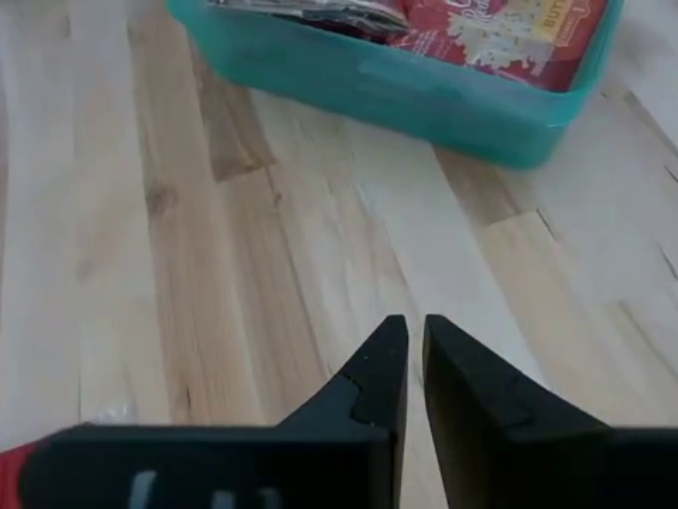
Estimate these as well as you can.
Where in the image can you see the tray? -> (382, 86)
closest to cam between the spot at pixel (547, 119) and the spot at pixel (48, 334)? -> The spot at pixel (547, 119)
